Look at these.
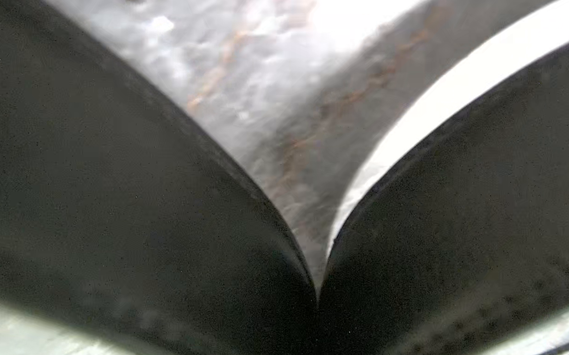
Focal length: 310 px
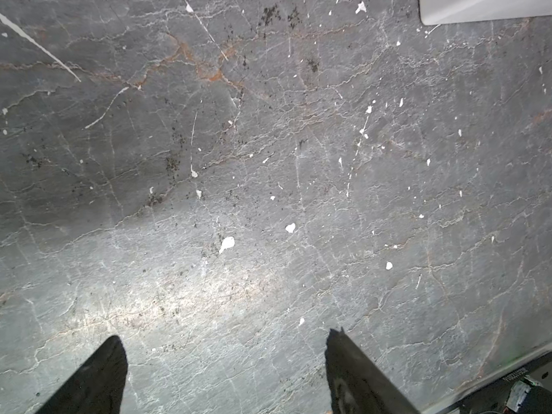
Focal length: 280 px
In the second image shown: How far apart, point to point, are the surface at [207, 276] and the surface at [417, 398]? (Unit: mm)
Around 261 millimetres.
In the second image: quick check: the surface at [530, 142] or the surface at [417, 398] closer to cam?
The surface at [417, 398].
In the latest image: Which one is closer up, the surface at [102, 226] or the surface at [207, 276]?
The surface at [102, 226].
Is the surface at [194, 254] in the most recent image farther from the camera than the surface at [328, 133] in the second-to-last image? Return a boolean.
True
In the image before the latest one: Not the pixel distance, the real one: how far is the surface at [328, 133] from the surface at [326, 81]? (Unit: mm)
Around 10 millimetres.
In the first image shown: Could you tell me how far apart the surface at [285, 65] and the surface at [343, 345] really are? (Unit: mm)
Around 55 millimetres.
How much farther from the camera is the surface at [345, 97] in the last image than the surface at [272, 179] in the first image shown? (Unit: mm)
163 millimetres.
